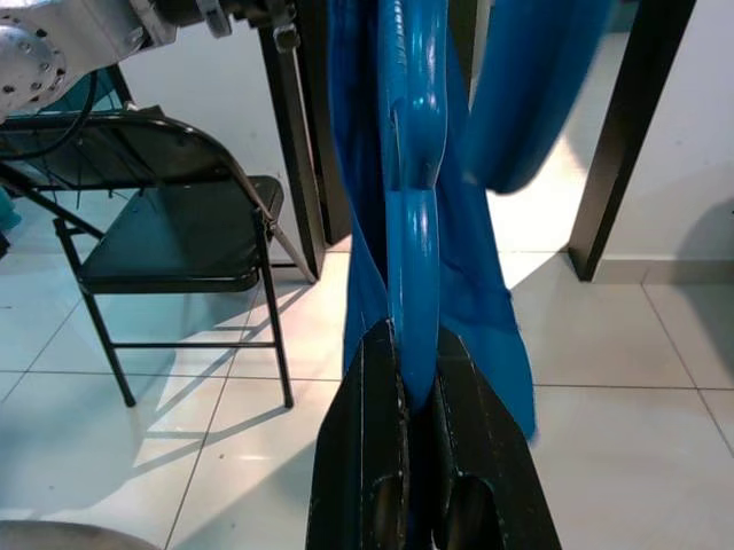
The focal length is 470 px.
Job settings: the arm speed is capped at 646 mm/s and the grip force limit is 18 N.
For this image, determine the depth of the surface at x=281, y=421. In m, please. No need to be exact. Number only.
1.04

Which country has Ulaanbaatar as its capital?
Ulaanbaatar is the capital of Mongolia.

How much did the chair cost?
The photo can't show what the chair cost, so I can't tell.

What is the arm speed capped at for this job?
646 mm/s

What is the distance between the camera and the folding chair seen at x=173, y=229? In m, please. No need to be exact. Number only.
0.94

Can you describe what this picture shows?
A dark gripper holds a shiny blue object in front of hanging blue material, with a black chair standing on a pale tiled floor and part of a robot arm at the upper left.

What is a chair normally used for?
A chair is normally used for sitting on.

